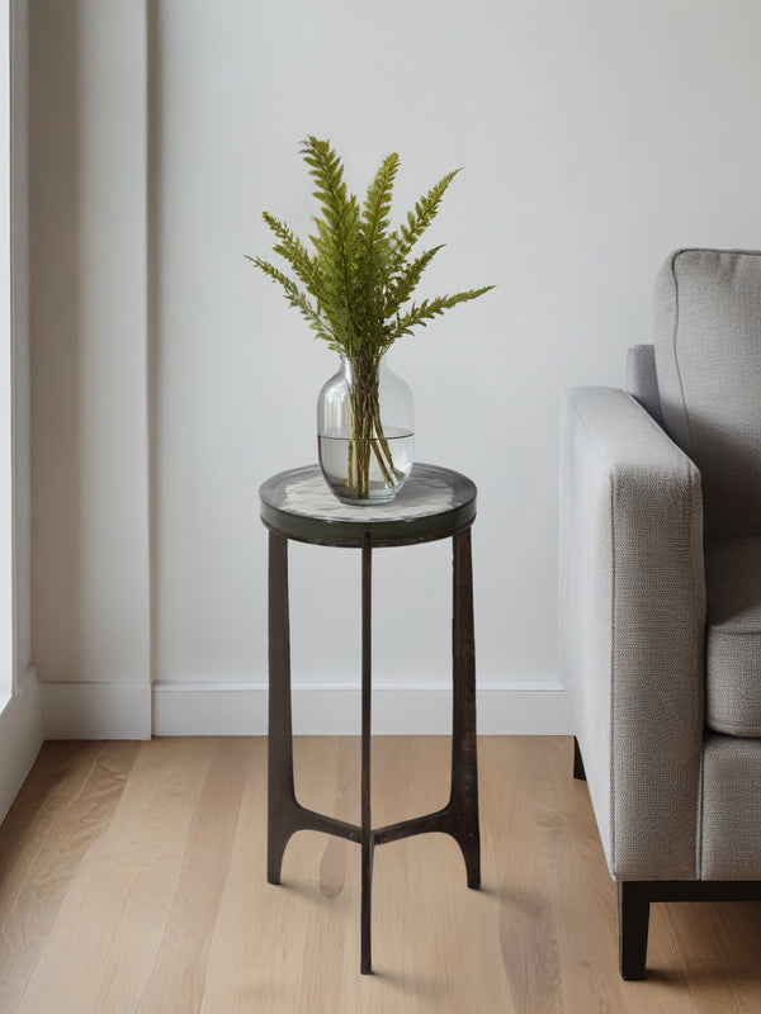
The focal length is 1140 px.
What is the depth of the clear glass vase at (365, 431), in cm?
154.3
